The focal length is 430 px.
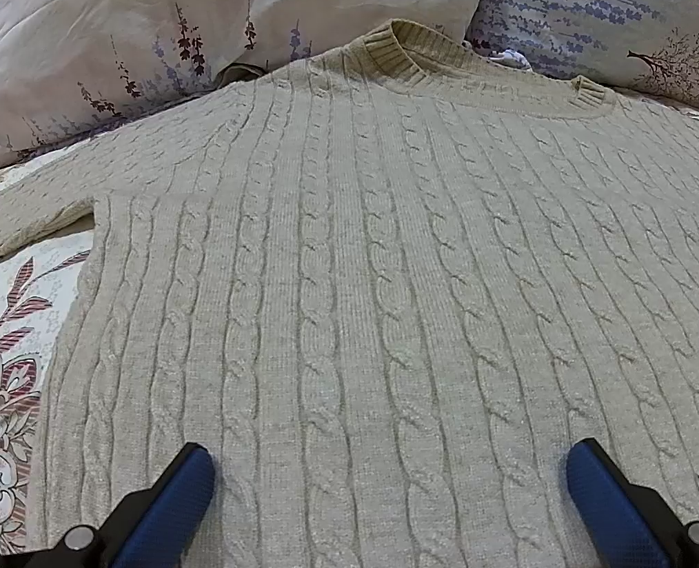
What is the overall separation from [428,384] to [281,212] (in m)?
0.104

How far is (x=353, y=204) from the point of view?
0.188 m

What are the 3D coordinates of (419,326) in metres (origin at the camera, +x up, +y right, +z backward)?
(-0.014, 0.023, -0.137)

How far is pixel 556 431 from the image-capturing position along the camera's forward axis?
10.6 cm

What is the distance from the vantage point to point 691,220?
17.8cm

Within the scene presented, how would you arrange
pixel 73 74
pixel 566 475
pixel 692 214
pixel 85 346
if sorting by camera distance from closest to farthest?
pixel 566 475, pixel 85 346, pixel 692 214, pixel 73 74

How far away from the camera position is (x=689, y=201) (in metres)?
0.192

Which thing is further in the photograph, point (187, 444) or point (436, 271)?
point (436, 271)

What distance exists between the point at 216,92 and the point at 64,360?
0.257m

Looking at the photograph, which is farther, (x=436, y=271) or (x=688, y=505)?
(x=436, y=271)

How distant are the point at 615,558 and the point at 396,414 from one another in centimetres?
7.1

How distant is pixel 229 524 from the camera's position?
0.095m

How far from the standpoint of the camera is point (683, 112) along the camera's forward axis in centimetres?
31.1

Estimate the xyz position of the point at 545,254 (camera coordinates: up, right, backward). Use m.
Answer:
(0.013, 0.079, -0.160)

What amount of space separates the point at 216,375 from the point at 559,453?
0.107 meters

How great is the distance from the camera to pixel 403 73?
12.43 inches

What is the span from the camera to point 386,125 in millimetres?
248

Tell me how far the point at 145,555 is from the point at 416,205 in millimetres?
165

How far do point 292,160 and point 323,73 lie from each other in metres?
0.136

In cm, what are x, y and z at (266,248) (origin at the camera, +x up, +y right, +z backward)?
(1.5, -3.4, -16.9)

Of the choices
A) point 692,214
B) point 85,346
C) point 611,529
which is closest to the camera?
point 611,529

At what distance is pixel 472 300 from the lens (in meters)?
0.144
